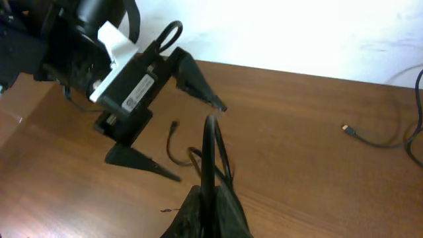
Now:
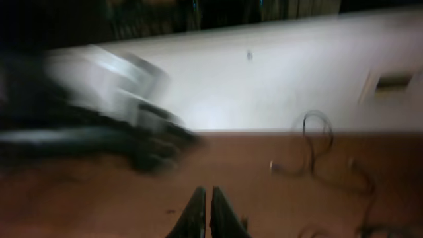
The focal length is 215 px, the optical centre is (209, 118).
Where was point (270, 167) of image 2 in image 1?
[343, 129]
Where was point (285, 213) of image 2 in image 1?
[352, 194]
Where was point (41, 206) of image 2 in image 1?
[83, 126]
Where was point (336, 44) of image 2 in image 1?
out of view
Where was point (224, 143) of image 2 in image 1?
[285, 88]
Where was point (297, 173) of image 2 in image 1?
[382, 146]
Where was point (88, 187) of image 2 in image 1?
hidden
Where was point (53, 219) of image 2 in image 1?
[93, 141]
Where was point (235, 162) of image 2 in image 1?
[296, 115]
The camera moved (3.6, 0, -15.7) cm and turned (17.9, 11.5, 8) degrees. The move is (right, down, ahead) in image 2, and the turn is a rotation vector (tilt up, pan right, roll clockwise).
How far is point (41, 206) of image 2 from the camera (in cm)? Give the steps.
Same point in image 1: (83, 126)
Lens distortion: small
Without the rotation = (83, 126) rotated by (-17.9, -11.5, -8) degrees = (10, 230)
Parallax in x = 10 - 41 = -31 px
Pixels from centre = 10 - 209 = -199 px
Depth = (focal length * move right - pixels from centre * move ahead) / parallax = (215 * 3.6 - (-199) * (-15.7)) / (-31) = (774 - 3124.3) / (-31) = -2350.3 / (-31) = 75.8 cm
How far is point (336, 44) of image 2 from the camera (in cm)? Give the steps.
Same point in image 1: out of view, so can't triangulate
Depth ≈ 57.4 cm
